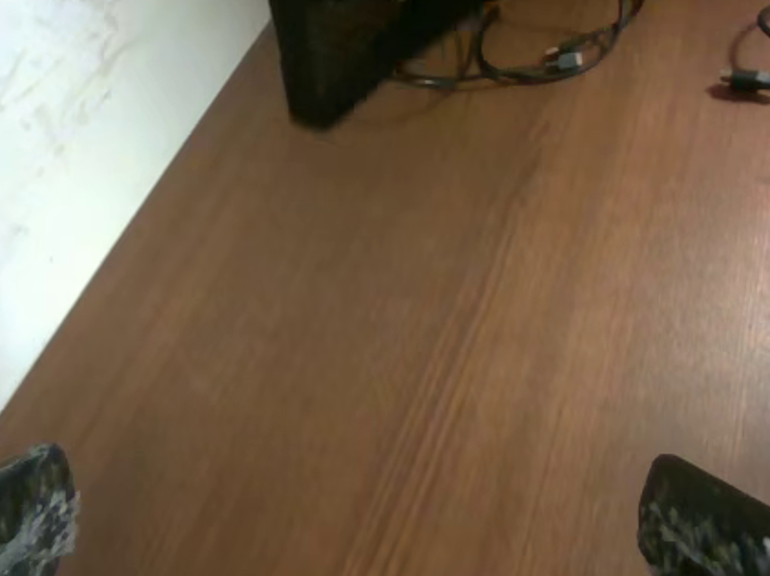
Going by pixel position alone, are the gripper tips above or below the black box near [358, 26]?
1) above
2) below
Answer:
2) below
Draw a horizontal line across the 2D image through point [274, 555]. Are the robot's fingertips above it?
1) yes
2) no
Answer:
1) yes
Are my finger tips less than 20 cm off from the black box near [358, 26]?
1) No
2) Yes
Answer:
2) Yes
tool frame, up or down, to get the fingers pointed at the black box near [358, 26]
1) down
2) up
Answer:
2) up
